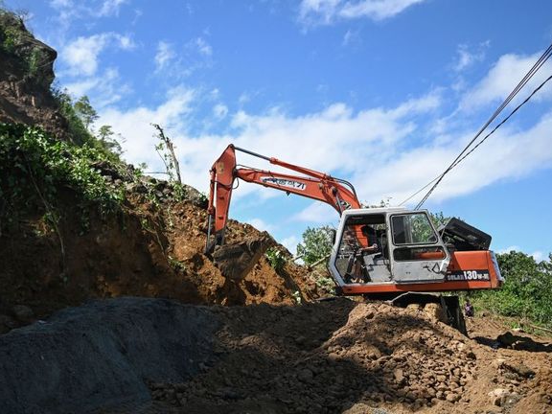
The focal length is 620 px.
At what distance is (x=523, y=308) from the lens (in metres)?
18.8

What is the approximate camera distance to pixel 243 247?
1221 cm

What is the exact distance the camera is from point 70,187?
1151 cm

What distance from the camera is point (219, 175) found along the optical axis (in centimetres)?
1247

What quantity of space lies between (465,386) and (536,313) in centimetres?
1108

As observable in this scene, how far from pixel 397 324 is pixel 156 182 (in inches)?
298

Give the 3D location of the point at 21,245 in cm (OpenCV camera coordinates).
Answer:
(-423, 64, 1012)

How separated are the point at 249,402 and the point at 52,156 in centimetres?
688

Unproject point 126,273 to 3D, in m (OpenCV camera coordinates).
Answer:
(-2.89, 1.28, 11.77)

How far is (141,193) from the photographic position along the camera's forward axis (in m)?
13.9

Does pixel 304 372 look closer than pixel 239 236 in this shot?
Yes

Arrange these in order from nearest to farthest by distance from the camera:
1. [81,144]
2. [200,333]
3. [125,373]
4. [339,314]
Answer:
1. [125,373]
2. [200,333]
3. [339,314]
4. [81,144]

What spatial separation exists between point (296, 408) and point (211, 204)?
6183mm

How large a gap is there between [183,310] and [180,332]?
479mm

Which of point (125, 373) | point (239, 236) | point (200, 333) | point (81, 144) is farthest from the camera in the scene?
point (81, 144)

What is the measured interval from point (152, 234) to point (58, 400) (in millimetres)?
6959

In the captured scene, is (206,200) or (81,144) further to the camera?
(81,144)

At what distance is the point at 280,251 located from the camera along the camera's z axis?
15884 mm

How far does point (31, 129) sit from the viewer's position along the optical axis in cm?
1153

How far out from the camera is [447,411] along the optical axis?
7.59 m

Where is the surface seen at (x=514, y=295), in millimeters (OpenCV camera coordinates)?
(7505, 2796, 19657)

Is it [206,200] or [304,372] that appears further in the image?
[206,200]

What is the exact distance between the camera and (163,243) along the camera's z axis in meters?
12.9
